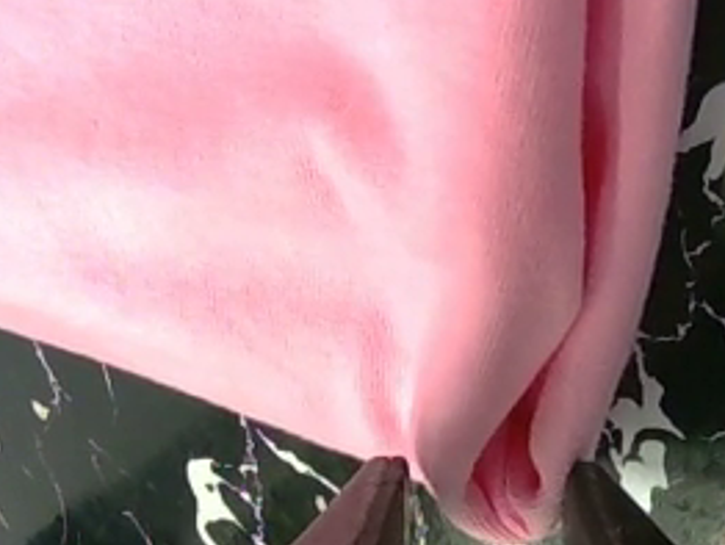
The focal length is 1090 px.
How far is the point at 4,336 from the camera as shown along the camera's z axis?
25.8cm

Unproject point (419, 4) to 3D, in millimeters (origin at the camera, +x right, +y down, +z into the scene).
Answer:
(7, -29, 122)

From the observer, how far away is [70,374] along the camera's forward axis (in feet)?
0.808

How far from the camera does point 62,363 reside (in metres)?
0.247

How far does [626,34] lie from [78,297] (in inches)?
4.24

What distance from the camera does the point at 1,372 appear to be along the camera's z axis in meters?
0.268

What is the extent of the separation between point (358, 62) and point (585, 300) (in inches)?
1.54

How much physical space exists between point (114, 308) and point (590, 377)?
8.2 centimetres

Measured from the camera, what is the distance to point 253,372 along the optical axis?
166mm

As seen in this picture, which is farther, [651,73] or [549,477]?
[549,477]

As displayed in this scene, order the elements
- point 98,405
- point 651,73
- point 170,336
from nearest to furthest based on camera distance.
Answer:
point 651,73
point 170,336
point 98,405

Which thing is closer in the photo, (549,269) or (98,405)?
(549,269)

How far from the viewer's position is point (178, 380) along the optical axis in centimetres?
18.4

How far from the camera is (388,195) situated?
13.4cm

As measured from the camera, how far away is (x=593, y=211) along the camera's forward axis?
0.407 ft

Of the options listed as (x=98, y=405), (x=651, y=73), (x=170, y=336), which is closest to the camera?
(x=651, y=73)

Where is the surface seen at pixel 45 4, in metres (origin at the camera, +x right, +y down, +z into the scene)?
(-0.045, -0.038, 0.164)

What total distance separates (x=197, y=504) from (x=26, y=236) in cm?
7.7

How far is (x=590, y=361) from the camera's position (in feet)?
0.436

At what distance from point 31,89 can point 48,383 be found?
10.1 cm

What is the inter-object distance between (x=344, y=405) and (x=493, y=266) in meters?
0.041

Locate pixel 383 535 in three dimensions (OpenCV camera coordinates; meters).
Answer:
(0.002, 0.028, 0.115)

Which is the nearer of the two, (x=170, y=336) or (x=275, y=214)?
(x=275, y=214)
